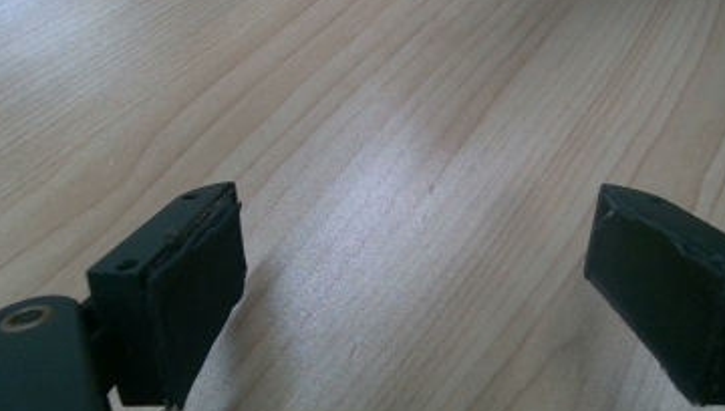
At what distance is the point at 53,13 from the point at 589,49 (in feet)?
0.612

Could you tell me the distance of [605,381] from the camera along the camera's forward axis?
10.1 centimetres

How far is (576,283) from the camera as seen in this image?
113 mm

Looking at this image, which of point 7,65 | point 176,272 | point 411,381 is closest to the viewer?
point 176,272

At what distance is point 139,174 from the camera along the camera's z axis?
0.419 feet

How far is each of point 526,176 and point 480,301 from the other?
42 mm

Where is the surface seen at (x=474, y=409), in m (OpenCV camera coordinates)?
(0.026, 0.048, 0.099)

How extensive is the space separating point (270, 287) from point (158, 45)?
9.4 centimetres

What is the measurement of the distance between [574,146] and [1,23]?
0.632ft

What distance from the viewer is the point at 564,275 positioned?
114 mm

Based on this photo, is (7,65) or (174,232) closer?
(174,232)

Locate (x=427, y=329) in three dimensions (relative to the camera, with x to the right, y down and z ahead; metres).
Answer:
(0.016, 0.031, 0.108)

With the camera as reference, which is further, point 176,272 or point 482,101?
point 482,101

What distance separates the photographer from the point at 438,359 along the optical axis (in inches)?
4.12

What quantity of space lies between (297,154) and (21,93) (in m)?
0.089

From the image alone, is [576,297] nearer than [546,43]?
Yes

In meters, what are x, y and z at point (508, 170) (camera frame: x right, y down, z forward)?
(0.044, -0.011, 0.128)

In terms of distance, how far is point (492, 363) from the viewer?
0.341ft

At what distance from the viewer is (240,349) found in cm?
10.6

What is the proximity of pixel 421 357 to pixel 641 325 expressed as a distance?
0.162ft

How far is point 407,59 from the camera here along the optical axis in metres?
0.148

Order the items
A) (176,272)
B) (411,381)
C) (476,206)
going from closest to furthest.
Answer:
(176,272), (411,381), (476,206)

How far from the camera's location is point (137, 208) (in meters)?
0.123
